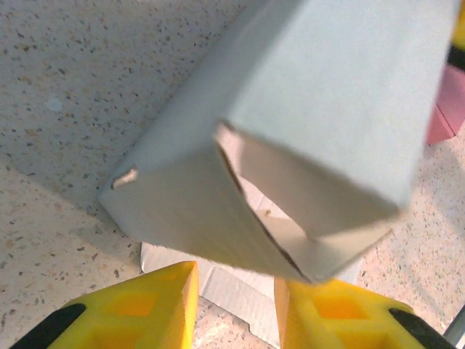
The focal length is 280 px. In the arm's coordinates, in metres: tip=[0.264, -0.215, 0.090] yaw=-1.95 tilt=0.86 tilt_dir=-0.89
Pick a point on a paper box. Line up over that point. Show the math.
Paper box: at (320, 102)
Going straight down, the gripper lands at: (169, 264)
Error right in the image: about -0.012 m (measured in the arm's xy plane; from this camera angle, the point appears right of the landing spot)
Error up in the image: about 0.035 m
Image right, in the arm's axes = (cos(yaw), sin(yaw)) = (cos(-1.95), sin(-1.95)) = (-0.370, -0.929)
Image up, in the arm's axes = (-sin(yaw), cos(yaw)) = (0.929, -0.370)
Move = error right * image right + error up * image up = -0.012 * (-0.370, -0.929) + 0.035 * (0.929, -0.370) = (0.037, -0.002) m
New position = tip + move = (0.264, -0.215) + (0.037, -0.002) = (0.301, -0.217) m
Distance to move = sqrt(0.037^2 + (-0.002)^2) = 0.037 m
Lined up before the move (within 0.02 m)? 0.037 >= 0.02, so no
